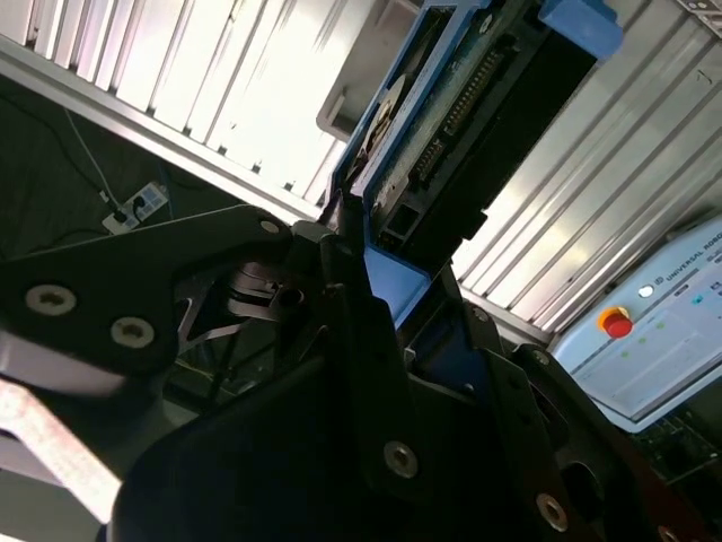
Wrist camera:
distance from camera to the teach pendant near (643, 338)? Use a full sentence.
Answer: The teach pendant near (643, 338) sits 56.2 centimeters from the camera.
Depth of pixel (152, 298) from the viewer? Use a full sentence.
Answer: Pixel (152, 298) sits 7.4 centimeters from the camera.
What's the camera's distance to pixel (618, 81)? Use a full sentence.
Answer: The camera depth at pixel (618, 81) is 44.2 centimeters.
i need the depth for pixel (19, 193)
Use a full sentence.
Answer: From the lens, pixel (19, 193) is about 139.2 centimeters away.
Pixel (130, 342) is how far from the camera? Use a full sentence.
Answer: Pixel (130, 342) appears at a camera distance of 6.5 centimeters.
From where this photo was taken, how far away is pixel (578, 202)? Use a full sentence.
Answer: In camera coordinates, pixel (578, 202) has a depth of 50.8 centimeters.
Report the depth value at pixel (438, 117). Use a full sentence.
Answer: The camera depth at pixel (438, 117) is 12.3 centimeters.
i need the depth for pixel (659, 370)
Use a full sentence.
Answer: The distance between the lens and pixel (659, 370) is 59.2 centimeters.
